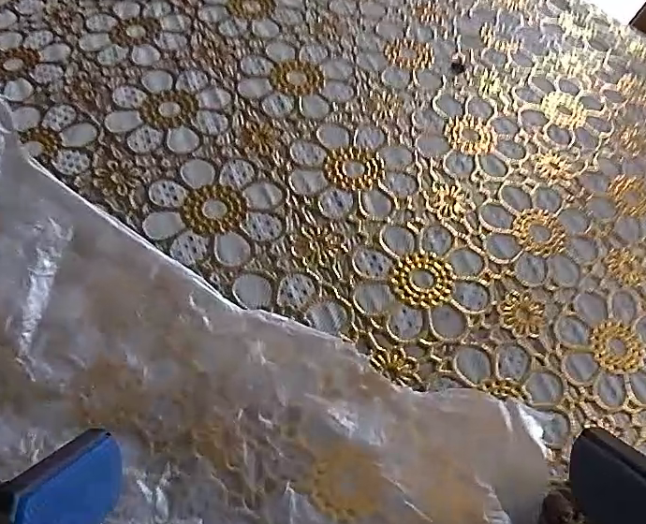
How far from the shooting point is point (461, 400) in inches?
7.60

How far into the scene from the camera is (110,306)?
195 millimetres

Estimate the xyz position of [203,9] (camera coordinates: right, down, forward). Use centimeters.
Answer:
(-4.9, -10.3, 27.2)

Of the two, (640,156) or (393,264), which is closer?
(393,264)

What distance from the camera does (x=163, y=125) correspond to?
235mm

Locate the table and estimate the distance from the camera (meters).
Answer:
(448, 169), 0.243 meters

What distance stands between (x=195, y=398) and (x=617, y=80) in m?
0.232

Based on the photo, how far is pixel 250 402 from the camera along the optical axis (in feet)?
0.606

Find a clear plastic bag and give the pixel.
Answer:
(205,394)

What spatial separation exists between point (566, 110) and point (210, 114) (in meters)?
0.144

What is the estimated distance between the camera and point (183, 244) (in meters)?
0.210

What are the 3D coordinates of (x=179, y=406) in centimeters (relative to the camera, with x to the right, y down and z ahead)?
(-3.8, 3.8, 18.1)

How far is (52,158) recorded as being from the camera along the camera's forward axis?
0.722 ft

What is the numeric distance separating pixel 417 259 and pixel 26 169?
130 mm

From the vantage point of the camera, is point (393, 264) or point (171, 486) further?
point (393, 264)

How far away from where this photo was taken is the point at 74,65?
245 mm

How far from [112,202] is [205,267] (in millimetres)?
38

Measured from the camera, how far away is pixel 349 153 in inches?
9.44

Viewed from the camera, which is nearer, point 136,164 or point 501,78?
point 136,164
